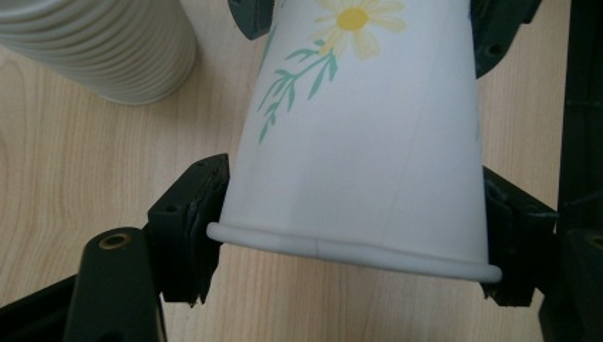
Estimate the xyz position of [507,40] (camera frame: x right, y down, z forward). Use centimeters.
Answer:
(5.6, -3.5, 8.3)

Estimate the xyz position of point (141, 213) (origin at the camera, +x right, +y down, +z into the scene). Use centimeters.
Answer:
(-9.3, 2.5, 17.9)

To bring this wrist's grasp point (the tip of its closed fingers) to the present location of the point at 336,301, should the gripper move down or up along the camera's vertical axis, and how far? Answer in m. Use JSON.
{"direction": "down", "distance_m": 0.071}

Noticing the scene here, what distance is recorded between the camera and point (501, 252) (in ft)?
0.23

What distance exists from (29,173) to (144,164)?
6.5 cm

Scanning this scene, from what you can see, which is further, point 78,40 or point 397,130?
point 78,40

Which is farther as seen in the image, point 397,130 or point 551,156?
point 551,156

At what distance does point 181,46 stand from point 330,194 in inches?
5.82

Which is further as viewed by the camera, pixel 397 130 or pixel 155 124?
pixel 155 124

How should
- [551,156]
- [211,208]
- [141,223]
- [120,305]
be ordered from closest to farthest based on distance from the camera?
1. [120,305]
2. [211,208]
3. [141,223]
4. [551,156]

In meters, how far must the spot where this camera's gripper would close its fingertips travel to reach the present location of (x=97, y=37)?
0.10

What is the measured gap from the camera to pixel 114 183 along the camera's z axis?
179mm

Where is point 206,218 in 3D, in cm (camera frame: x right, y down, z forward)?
(-2.2, 1.2, 7.4)

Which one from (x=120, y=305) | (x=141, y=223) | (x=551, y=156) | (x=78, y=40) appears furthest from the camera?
(x=551, y=156)

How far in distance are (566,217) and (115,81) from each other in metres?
0.29

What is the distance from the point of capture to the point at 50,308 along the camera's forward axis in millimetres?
60

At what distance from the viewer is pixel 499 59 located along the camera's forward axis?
86 millimetres

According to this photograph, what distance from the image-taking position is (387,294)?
18.5cm

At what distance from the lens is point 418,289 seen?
187 millimetres

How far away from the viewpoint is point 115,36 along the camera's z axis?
11.8cm

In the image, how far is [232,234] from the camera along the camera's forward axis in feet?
0.20

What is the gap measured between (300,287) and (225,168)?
0.389 ft

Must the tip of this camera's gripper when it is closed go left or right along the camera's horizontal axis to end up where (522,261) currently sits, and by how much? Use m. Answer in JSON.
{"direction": "right", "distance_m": 0.039}

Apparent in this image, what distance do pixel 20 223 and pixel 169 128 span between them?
9.9 cm

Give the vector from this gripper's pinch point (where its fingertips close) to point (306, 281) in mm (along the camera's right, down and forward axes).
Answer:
(-7, 59, 70)

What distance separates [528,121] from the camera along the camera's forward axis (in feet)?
0.66

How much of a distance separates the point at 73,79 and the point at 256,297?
14.7cm
